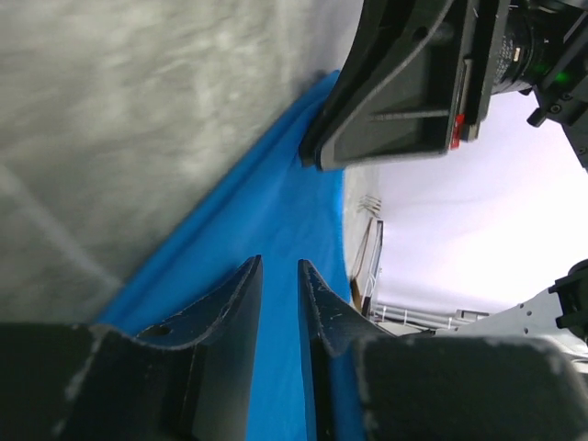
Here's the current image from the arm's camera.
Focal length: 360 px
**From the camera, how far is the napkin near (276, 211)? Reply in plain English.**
Somewhere near 18.2 centimeters.

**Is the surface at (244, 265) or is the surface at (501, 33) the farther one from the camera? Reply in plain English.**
The surface at (501, 33) sits farther back.

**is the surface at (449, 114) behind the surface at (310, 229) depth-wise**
Nope

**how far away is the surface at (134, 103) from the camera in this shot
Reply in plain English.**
Somewhere near 9.0 centimeters.

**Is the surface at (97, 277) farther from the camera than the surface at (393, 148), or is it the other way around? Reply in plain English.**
Farther: the surface at (393, 148)

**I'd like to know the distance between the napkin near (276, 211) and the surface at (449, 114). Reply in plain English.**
Around 10.7 centimeters.

